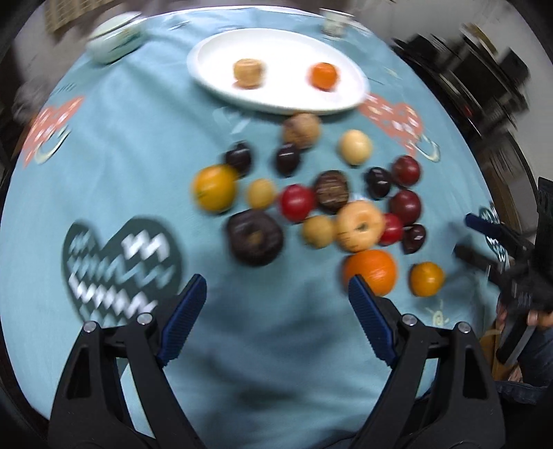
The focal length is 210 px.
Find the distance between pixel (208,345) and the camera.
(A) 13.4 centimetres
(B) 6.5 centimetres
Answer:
A
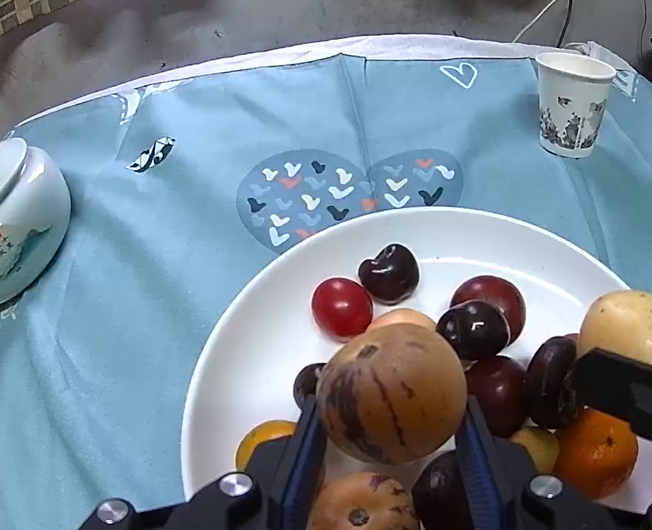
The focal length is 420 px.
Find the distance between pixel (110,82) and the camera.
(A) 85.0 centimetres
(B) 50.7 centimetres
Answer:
A
